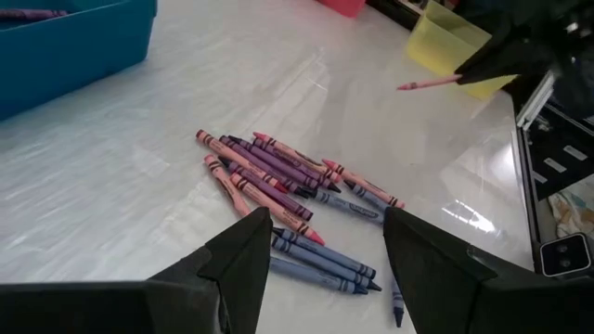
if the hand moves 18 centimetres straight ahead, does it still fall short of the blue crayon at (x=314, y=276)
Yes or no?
No.
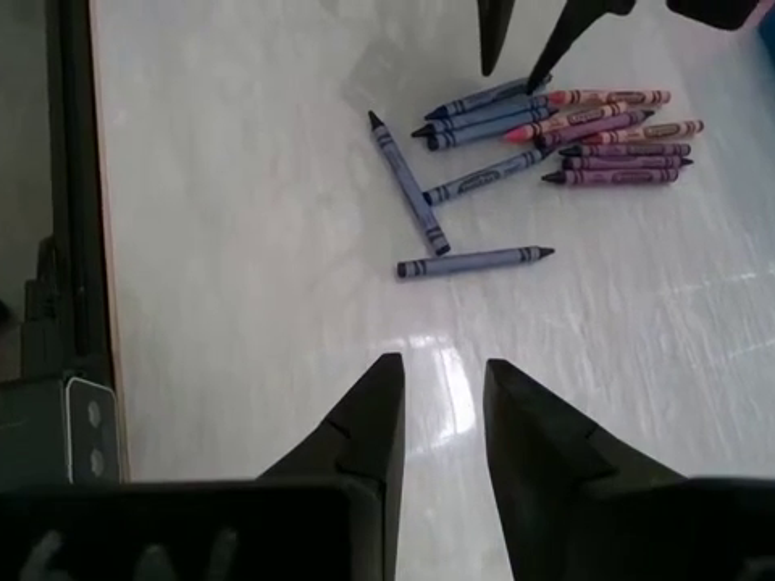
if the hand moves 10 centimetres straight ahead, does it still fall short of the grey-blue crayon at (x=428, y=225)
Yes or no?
Yes.
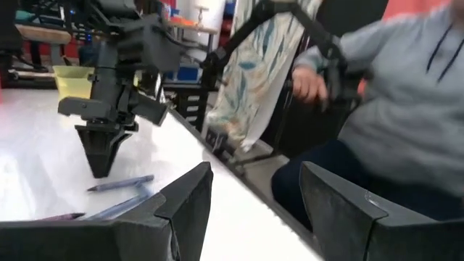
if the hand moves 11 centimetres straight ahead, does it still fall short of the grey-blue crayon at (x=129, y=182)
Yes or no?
Yes.
